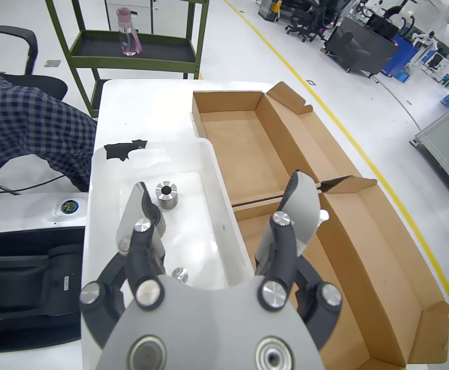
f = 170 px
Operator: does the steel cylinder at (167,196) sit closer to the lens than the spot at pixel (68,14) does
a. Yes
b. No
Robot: a
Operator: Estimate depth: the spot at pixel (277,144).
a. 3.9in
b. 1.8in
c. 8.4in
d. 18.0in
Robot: d
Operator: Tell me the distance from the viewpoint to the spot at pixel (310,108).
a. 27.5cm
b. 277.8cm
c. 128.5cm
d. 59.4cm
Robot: d
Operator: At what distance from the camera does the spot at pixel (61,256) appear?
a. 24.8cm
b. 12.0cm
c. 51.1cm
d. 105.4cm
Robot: c
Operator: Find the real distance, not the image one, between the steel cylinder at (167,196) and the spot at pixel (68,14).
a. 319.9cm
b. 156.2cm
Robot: a
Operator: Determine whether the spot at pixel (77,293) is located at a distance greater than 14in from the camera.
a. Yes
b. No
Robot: a
